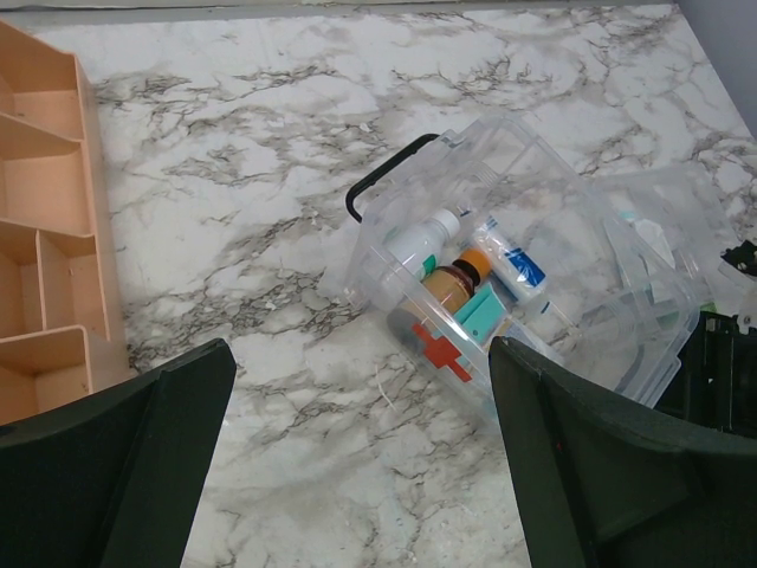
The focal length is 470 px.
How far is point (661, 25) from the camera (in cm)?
62.3
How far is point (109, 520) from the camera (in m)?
0.081
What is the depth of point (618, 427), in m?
0.076
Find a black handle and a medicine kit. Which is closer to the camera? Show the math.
Black handle: pixel (361, 184), depth ≈ 34.7 cm
Medicine kit: pixel (485, 243), depth ≈ 41.3 cm
Compare the depths: 34.7 < 41.3
Closer to the camera: black handle
